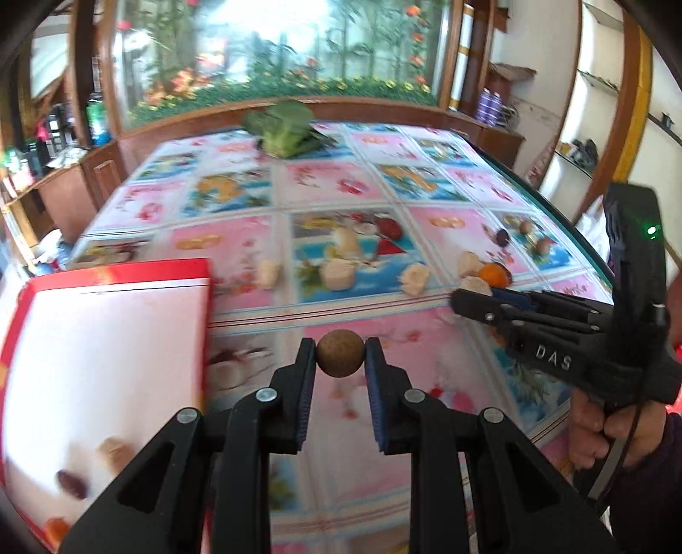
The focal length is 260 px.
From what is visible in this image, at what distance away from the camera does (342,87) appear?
3.454ft

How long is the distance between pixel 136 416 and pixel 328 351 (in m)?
0.14

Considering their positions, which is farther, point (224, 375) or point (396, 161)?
point (396, 161)

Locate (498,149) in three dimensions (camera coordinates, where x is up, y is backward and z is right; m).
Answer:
(0.801, -1.228, 0.972)

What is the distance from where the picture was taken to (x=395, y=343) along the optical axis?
0.19 meters

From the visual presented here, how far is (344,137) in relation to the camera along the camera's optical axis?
0.48 m

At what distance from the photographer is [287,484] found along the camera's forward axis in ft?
0.37

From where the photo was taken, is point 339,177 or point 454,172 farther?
point 454,172

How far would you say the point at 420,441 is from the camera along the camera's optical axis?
0.06 m

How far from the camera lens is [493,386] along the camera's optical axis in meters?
0.16

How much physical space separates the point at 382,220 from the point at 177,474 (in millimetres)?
287

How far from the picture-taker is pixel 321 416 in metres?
0.15

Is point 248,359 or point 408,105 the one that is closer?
point 248,359

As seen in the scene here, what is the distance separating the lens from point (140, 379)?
0.454ft

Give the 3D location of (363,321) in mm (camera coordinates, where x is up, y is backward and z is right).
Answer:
(-31, -197, 19)

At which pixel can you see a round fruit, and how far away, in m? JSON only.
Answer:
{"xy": [340, 353], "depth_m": 0.108}

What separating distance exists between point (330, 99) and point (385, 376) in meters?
1.31

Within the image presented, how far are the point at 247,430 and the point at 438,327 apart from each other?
17.2 cm
